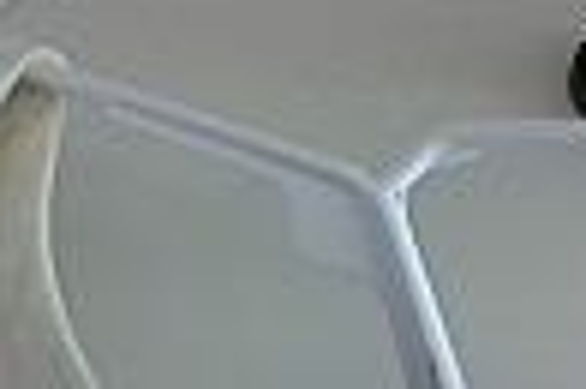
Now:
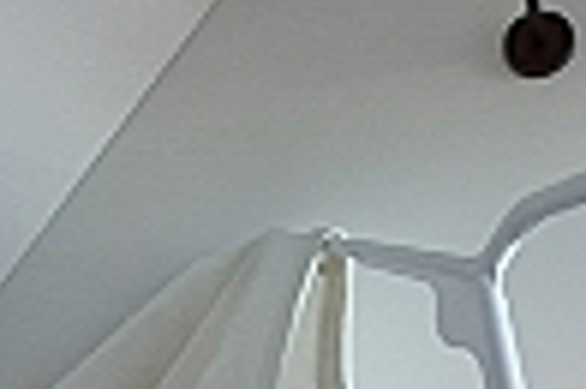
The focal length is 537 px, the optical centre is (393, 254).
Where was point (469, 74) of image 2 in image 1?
[485, 97]
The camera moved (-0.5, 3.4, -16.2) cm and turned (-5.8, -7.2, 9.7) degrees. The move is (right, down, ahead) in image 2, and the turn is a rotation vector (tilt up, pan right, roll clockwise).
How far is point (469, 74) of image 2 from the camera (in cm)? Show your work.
Match in image 1: (485, 97)
Lens distortion: small
Corrected for the turn = (485, 97) rotated by (5.8, 7.2, -9.7) degrees = (526, 11)
Disparity in y = 11 − 74 = -63 px
Pixels from centre = 11 − 254 = -243 px
Depth = (focal length × move down − pixels from centre × move ahead) / disparity = (537 × 3.4 − (-243) × (-16.2)) / (-63) = (1825.8 − 3936.6) / (-63) = -2110.8 / (-63) = 33.5 cm
